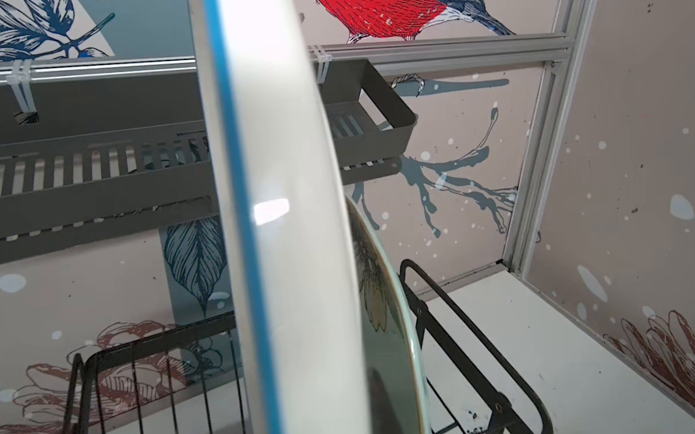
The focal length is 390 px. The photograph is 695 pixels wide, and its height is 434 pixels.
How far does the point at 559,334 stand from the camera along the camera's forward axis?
685 mm

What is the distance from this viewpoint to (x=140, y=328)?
1.749 ft

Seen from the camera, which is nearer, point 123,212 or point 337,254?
point 337,254

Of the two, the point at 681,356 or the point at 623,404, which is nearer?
the point at 623,404

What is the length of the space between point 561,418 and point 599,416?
0.174 ft

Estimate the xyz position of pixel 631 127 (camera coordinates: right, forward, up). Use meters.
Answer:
(0.430, 0.594, 0.130)

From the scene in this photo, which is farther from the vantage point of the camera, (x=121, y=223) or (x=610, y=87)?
(x=610, y=87)

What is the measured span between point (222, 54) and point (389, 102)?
37.3 cm

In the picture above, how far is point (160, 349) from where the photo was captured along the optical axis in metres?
0.328

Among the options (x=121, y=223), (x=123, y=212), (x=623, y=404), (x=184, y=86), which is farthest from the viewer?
(x=623, y=404)

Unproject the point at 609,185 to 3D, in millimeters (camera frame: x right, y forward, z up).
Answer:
(426, 652, 51)

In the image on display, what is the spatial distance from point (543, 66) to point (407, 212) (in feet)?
1.091

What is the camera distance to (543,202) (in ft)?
2.541

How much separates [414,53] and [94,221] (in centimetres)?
38.2

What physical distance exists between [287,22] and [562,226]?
798mm

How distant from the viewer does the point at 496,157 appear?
2.357 ft

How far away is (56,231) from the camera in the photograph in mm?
297

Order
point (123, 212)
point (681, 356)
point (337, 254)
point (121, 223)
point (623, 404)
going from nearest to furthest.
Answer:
point (337, 254), point (123, 212), point (121, 223), point (623, 404), point (681, 356)

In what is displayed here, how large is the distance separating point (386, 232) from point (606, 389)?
14.68 inches

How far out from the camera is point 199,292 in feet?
1.818

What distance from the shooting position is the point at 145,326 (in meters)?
0.536

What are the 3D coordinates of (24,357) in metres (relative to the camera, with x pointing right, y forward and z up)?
(-0.380, 0.474, -0.151)

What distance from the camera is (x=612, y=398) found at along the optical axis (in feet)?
1.953
